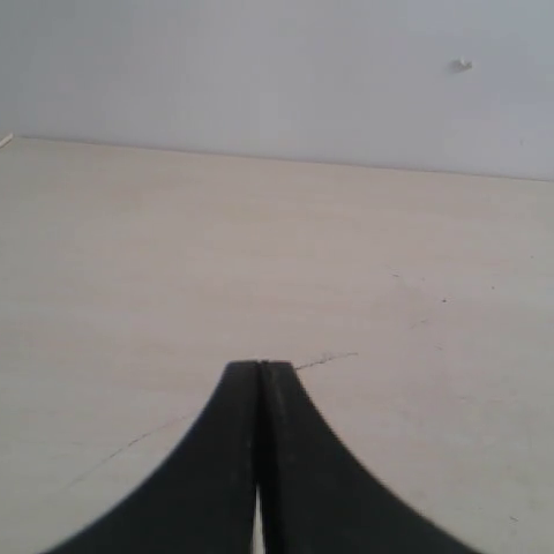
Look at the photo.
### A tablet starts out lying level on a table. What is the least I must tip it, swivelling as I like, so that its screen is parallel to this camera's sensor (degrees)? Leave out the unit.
55

